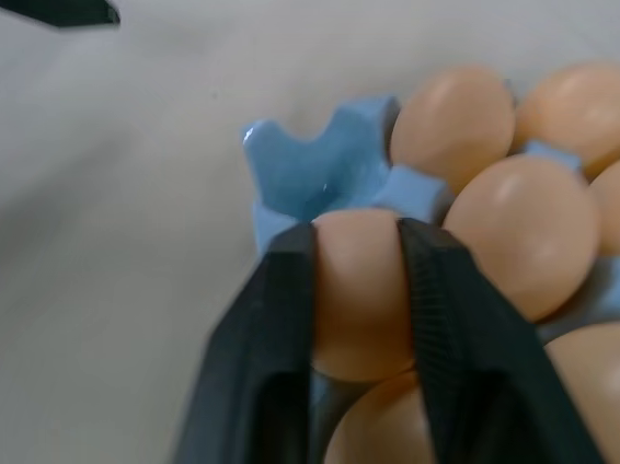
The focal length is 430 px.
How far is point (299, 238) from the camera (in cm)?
8.8
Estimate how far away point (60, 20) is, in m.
0.172
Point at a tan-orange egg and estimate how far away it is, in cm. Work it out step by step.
Pixel: (454, 129)
Edges: (409, 99), (508, 148)
Span in pixels = √((508 − 409)² + (148 − 99)²) = 110 px
Actual span ≈ 3.3 cm
Distance from the camera = focal length × actual span / span in pixels = 430 × 3.3 / 110 = 12.9 cm
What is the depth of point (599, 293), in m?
0.098
